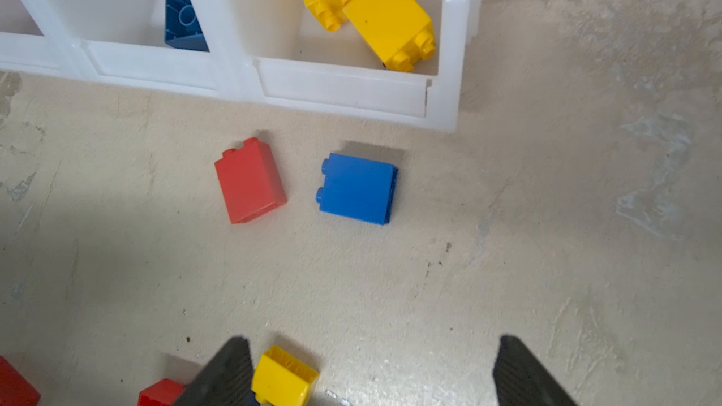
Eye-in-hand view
In image terms, the vertical direction the blue lego seen at (x=355, y=195) must move to reach the blue brick seen at (x=185, y=37) is up.
If the blue brick seen at (x=185, y=37) were picked up and set down at the blue lego seen at (x=355, y=195), it would have traveled across the image to the right.
